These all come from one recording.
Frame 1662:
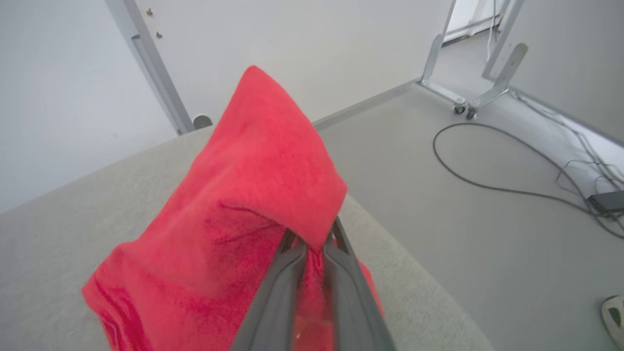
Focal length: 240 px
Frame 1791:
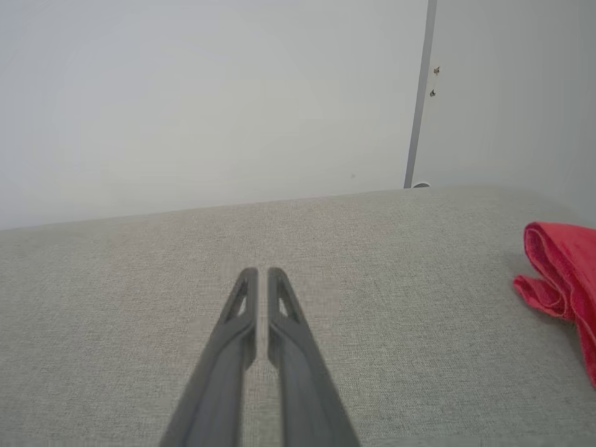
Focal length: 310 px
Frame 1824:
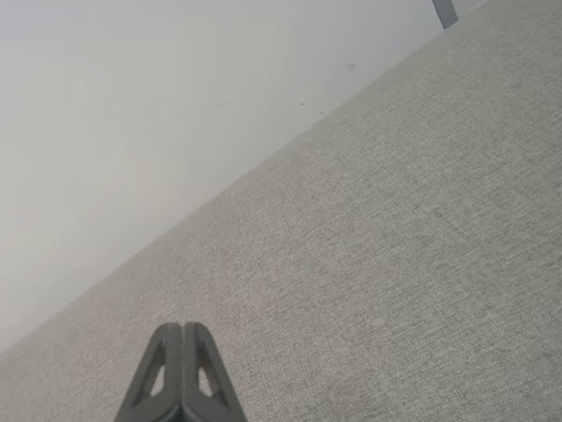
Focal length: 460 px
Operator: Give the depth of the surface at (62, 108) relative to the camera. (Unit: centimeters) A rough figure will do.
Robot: From the lens, the surface at (62, 108) is about 48cm away.
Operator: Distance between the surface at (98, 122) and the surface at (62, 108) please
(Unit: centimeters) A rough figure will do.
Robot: The straight-line distance between the surface at (98, 122) and the surface at (62, 108) is 4cm.
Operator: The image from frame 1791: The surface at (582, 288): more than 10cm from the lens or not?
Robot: Yep
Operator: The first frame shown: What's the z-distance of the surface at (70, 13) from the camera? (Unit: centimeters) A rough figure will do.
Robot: The surface at (70, 13) lies at roughly 33cm from the camera.
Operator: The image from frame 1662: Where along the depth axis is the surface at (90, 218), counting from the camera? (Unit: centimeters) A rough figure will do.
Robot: The distance from the camera to the surface at (90, 218) is 27cm.
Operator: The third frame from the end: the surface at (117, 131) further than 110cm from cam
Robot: Nope
